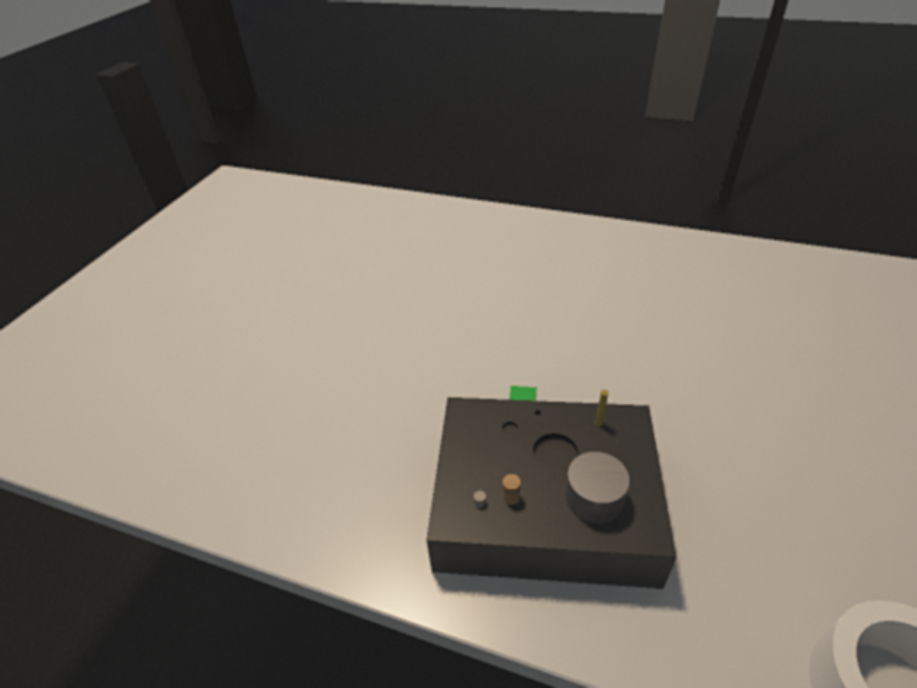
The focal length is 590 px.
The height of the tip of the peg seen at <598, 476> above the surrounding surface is 3.3 centimeters.
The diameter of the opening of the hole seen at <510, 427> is 1.6 centimeters.
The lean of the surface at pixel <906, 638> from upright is 0°.
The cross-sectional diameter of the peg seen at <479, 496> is 1.0 centimeters.
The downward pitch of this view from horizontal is 43°.
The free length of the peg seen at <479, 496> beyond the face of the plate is 1.0 centimeters.
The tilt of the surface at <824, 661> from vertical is 0°.
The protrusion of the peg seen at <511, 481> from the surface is 2.5 centimeters.
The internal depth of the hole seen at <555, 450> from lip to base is 0.8 centimeters.
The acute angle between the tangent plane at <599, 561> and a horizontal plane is 90°.
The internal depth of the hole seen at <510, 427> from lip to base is 0.5 centimeters.
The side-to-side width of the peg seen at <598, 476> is 5.1 centimeters.
